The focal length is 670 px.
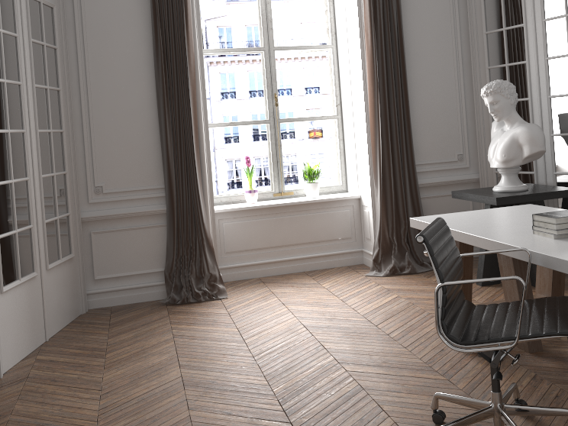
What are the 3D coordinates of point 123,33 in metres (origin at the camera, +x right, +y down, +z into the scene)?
(-1.38, -1.54, 5.76)

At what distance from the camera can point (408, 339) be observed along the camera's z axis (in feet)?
14.3

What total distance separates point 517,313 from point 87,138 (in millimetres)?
4086

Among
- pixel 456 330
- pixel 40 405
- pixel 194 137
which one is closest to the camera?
pixel 456 330

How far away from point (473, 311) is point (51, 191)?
3465 mm

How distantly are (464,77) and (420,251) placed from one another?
5.81 ft

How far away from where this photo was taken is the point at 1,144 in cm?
447

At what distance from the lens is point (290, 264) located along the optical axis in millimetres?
6634

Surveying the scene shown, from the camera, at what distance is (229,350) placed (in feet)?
14.7

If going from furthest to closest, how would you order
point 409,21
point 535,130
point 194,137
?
point 409,21
point 194,137
point 535,130

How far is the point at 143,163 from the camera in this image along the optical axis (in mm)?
5913

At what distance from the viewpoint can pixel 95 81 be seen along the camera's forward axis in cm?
575

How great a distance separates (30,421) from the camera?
12.0 feet

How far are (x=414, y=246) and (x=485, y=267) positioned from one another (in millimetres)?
963

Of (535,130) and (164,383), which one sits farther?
(535,130)

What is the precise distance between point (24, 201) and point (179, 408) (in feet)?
6.64

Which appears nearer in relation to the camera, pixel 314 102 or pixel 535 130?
pixel 535 130

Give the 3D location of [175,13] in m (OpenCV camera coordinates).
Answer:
(-0.94, -1.72, 5.73)

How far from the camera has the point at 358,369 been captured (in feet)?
12.8

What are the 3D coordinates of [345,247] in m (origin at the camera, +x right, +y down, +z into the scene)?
(0.61, 0.34, 6.75)

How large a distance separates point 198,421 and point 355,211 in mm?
3643

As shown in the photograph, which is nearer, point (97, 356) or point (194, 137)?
point (97, 356)

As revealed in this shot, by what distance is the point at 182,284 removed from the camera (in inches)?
233
